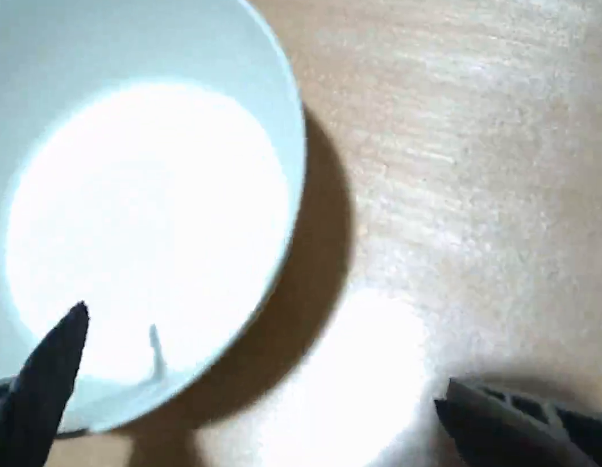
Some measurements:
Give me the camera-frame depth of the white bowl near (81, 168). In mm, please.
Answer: 178 mm
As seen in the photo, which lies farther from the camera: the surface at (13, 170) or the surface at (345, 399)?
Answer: the surface at (13, 170)
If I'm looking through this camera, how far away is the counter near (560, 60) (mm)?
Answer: 162 mm
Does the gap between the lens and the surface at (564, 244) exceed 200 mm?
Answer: no
